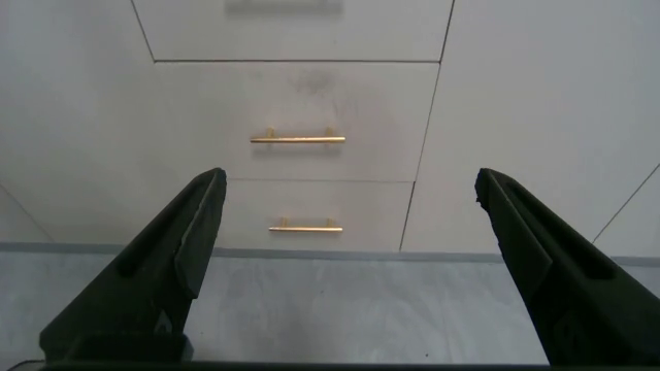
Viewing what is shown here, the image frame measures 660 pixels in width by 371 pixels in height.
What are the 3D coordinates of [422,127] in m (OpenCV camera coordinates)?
(0.149, -0.093, 0.543)

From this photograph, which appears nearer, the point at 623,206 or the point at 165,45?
the point at 165,45

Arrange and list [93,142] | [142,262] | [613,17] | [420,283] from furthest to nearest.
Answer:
[420,283], [93,142], [613,17], [142,262]

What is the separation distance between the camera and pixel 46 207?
0.725 m

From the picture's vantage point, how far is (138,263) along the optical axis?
88 millimetres

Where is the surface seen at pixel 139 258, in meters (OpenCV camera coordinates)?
(-0.050, 0.019, 0.089)

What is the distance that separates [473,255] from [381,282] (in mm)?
249

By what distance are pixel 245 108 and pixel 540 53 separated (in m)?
0.425

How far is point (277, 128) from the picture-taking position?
0.549 metres

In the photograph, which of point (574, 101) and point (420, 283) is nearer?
point (574, 101)

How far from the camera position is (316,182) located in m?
0.633

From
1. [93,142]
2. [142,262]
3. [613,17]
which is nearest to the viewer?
[142,262]

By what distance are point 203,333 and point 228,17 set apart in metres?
0.644

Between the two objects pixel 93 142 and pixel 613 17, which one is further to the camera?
pixel 93 142

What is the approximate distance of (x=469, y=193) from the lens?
64.6cm

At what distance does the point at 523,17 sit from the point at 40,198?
925 mm

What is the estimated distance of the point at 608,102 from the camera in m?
0.506

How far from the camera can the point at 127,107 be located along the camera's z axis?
0.532m

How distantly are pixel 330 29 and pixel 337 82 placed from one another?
75 millimetres

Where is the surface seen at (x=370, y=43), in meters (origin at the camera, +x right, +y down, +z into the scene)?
(0.055, -0.189, 0.454)

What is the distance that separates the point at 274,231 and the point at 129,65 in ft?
1.328

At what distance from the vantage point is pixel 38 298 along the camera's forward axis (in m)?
0.817

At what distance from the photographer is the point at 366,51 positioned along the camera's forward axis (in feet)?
1.510
